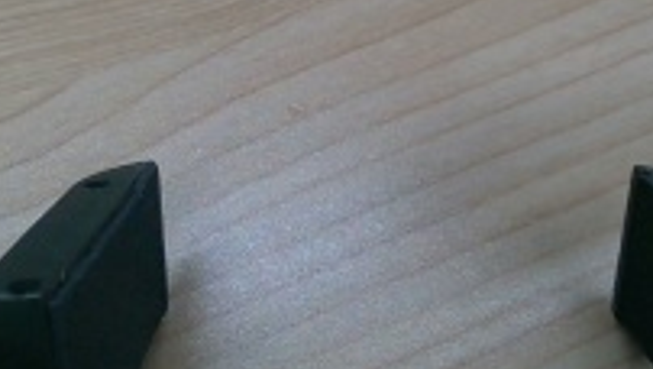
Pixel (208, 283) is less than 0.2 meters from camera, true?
Yes.
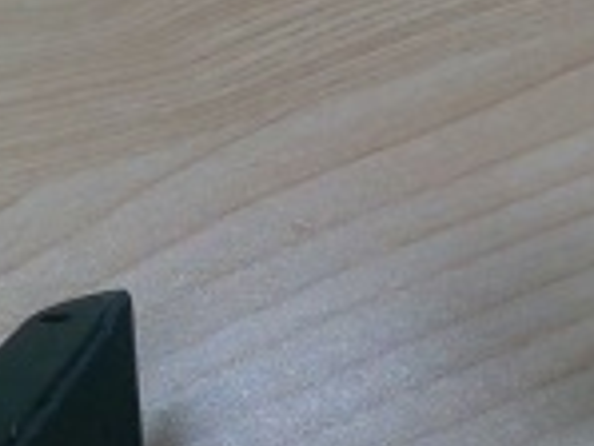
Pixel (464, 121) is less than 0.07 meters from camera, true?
No.
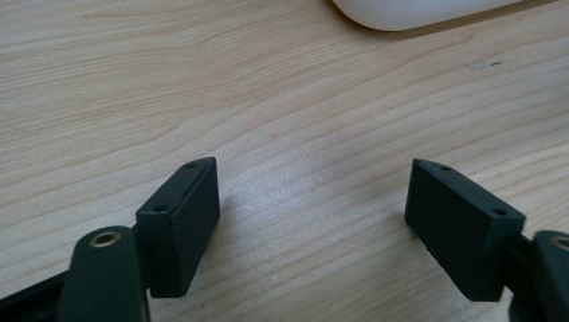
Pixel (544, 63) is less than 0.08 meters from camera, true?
No.
